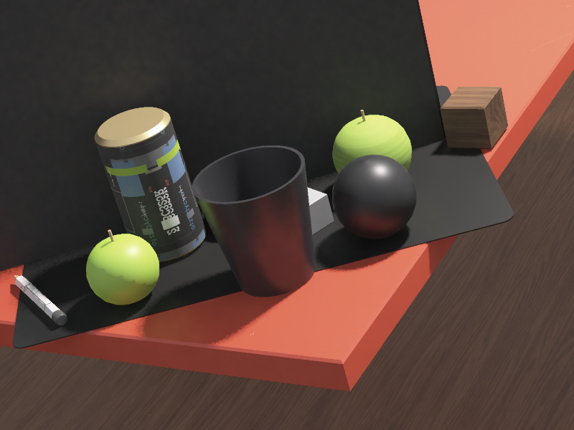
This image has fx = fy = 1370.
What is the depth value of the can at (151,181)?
113.8 centimeters
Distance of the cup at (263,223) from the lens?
104.7 centimeters
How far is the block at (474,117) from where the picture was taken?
120.5 centimeters
